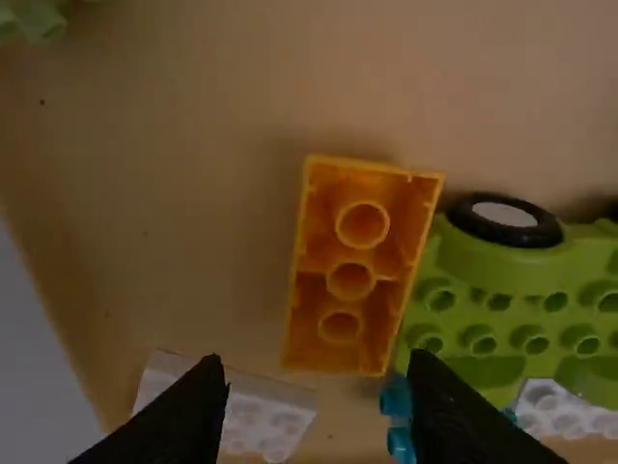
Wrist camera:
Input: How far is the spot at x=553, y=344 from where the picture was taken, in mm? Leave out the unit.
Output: 111
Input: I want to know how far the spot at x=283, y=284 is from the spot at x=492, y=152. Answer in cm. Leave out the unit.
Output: 7.6
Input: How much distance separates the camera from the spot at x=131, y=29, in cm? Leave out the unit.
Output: 9.2
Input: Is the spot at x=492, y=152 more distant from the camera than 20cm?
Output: No.
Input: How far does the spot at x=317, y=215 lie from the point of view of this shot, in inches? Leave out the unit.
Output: 3.7
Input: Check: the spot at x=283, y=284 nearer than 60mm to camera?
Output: No.
